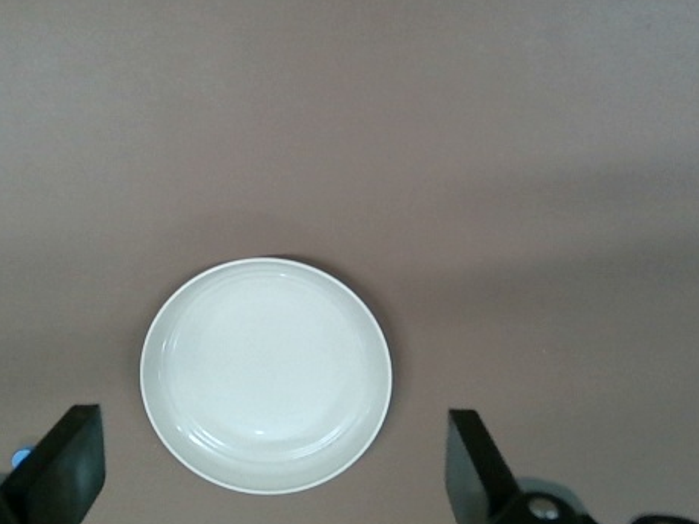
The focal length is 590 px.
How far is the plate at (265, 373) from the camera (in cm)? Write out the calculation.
Actual size ≈ 19.6 cm
Edge pixels: (140, 376), (390, 376)
Apparent size = 390 - 140 = 250 px
Depth = focal length * actual size / apparent size = 590 * 19.6 / 250 = 46.3 cm
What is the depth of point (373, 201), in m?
0.459
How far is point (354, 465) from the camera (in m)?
0.495
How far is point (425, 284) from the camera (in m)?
0.469
